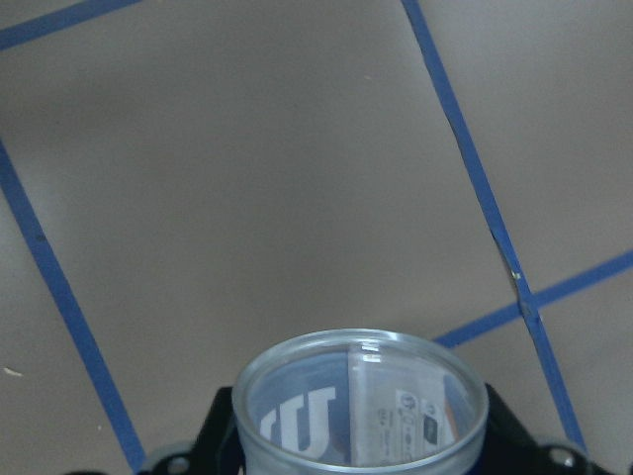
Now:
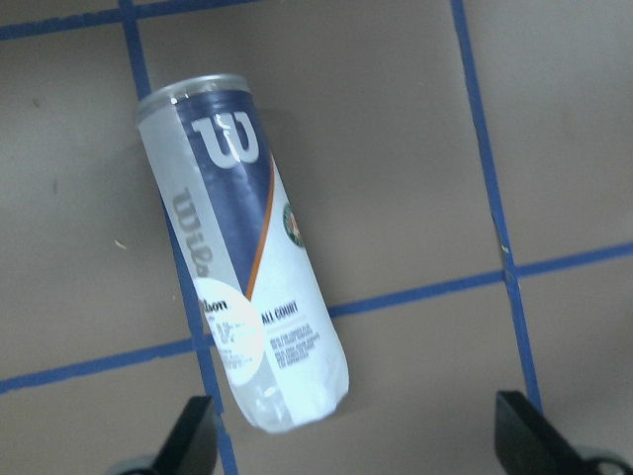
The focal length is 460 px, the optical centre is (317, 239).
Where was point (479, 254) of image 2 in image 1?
[484, 289]
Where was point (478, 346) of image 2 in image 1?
hidden
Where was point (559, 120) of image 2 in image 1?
[556, 94]
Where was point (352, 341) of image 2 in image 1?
hidden
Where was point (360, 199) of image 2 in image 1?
[317, 249]
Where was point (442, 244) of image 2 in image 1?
[435, 286]
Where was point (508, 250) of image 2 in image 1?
[521, 275]
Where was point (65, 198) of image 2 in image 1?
out of view
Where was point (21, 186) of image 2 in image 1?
out of view
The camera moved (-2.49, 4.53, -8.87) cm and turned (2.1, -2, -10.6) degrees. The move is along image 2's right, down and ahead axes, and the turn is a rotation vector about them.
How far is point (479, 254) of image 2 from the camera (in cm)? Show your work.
In image 1: (484, 289)
Lens distortion: small
With the camera's turn undone = (484, 289) rotated by (-2.1, 2, 10.6) degrees = (489, 339)
Shift in y = 339 − 254 = 85 px
Pixels from centre = 339 − 239 = 100 px
Depth = (focal length × move down − pixels from centre × move ahead) ÷ shift = (460 × 4.53 − 100 × (-8.87)) ÷ 85 = (2083.8 − (-887)) ÷ 85 = 2970.8 ÷ 85 = 35.0 cm
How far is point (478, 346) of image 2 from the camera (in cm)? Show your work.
In image 1: hidden, so can't triangulate
Depth ≈ 35.3 cm
